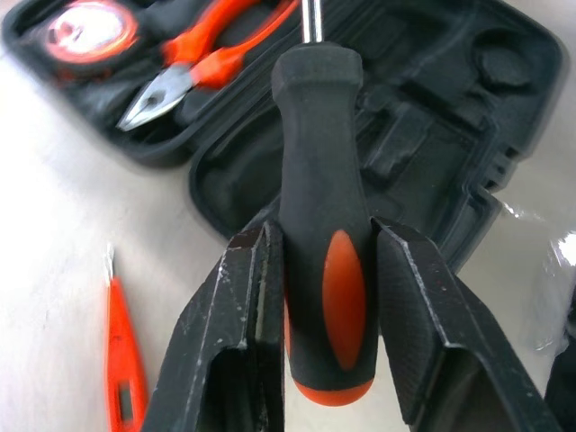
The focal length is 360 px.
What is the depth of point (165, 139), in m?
0.190
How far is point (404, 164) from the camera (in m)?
0.201
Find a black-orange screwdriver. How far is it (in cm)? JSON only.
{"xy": [330, 328], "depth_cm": 8.2}
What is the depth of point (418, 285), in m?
0.062
